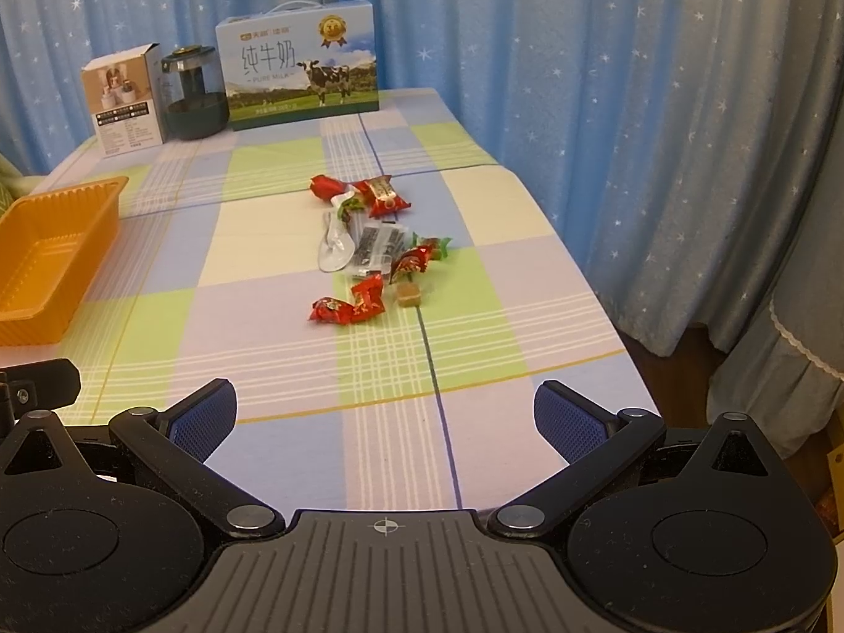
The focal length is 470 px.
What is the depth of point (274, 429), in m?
0.33
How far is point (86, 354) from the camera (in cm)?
38.5
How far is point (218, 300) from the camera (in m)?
0.44
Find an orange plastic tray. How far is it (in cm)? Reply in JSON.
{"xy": [17, 290], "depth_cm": 46.7}
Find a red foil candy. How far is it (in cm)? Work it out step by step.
Position in the image: (377, 192)
Edge pixels: (372, 178), (392, 213)
Size in the image = sqrt((392 - 372)^2 + (213 - 178)^2) = 40 px
Real size: about 4.9 cm
Distance from the camera = focal length * real size / size in the image = 470 * 4.9 / 40 = 57.6 cm
